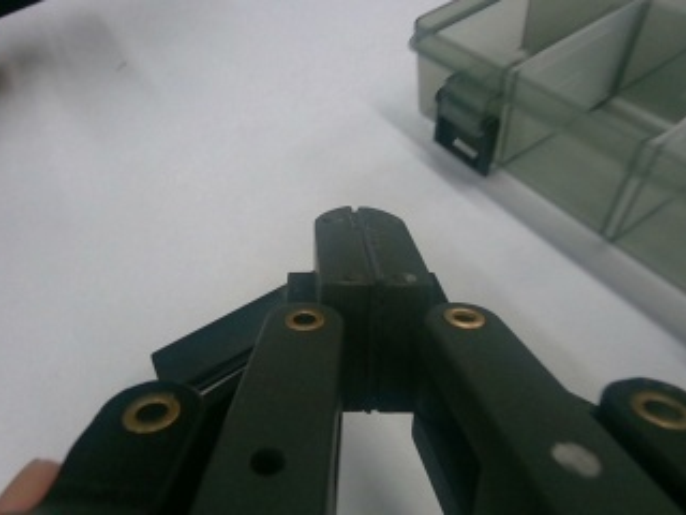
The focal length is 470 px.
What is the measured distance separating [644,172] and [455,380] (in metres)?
0.096

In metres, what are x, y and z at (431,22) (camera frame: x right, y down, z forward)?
(0.033, -0.088, 0.175)

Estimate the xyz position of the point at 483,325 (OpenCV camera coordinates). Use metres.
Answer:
(0.022, 0.011, 0.074)

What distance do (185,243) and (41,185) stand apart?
0.310 ft

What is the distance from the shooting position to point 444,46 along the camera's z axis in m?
0.164

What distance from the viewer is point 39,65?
11.42 inches

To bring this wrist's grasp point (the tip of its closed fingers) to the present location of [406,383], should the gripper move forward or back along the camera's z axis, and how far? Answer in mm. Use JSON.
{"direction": "back", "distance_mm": 30}

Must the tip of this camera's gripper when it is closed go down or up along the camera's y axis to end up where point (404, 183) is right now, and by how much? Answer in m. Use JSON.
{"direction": "up", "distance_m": 0.035}

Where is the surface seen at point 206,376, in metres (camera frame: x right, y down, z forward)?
(-0.040, 0.035, 0.135)

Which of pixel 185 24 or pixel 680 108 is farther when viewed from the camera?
pixel 185 24

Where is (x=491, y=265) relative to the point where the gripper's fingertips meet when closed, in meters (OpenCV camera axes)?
(0.045, -0.004, 0.043)

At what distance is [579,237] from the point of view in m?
0.157

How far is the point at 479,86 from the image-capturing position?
6.16 inches

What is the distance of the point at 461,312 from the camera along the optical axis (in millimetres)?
77

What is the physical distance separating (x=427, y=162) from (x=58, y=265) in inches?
6.11

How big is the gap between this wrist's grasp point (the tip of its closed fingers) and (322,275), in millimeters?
28

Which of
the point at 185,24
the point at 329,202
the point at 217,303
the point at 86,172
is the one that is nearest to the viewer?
the point at 217,303

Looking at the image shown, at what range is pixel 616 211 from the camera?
14.2cm

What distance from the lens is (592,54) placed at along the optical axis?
167 mm

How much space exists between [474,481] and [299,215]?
133mm

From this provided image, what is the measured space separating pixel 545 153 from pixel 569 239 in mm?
30

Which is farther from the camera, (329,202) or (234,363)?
(329,202)

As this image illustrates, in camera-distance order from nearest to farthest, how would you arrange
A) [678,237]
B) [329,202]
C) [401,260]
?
1. [401,260]
2. [678,237]
3. [329,202]

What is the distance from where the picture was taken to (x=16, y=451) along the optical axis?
139mm

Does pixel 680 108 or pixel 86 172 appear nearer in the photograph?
pixel 680 108

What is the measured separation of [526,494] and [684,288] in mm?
121

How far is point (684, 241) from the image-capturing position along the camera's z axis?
0.417ft
